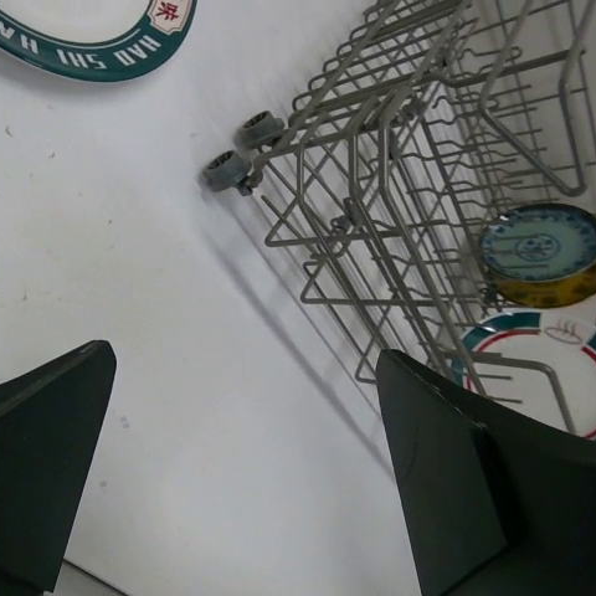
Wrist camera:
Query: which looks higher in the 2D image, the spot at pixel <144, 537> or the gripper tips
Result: the gripper tips
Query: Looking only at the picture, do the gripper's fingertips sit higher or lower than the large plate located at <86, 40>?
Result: lower
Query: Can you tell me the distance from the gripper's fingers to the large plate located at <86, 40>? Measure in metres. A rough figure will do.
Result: 0.26 m
